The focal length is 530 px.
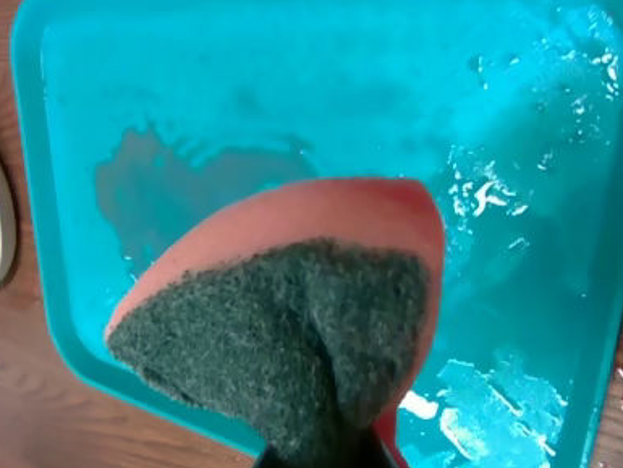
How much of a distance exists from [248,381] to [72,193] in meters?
0.382

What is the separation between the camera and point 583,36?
8.61 inches

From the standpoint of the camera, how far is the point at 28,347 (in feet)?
1.644

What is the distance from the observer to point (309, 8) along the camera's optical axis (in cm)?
27.9

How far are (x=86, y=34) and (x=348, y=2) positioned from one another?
20.0 cm

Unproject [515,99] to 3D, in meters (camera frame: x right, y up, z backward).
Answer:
(0.093, 0.061, -0.237)

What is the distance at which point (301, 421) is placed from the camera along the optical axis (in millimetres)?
73

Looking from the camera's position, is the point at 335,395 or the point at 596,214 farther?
the point at 596,214

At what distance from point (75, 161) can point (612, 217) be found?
1.179ft

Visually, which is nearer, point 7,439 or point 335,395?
point 335,395

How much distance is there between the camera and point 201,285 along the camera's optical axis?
0.080 meters

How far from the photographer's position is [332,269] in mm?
74

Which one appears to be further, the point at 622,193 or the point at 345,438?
the point at 622,193

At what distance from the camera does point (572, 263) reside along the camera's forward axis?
0.786ft

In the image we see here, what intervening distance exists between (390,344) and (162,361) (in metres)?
0.037

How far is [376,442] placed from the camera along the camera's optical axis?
7.7cm

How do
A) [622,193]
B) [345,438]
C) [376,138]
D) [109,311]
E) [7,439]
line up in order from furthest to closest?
[7,439] → [109,311] → [376,138] → [622,193] → [345,438]

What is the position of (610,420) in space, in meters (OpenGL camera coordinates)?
(0.145, -0.090, -0.247)

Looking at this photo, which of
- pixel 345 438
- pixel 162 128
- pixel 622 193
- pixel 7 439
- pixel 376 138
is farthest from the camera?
pixel 7 439

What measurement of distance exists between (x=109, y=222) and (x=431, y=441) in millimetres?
274

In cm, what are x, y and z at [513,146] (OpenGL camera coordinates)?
(9.4, 4.0, -24.2)

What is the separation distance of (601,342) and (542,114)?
0.354ft

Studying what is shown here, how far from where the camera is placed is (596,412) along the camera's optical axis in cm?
24.5
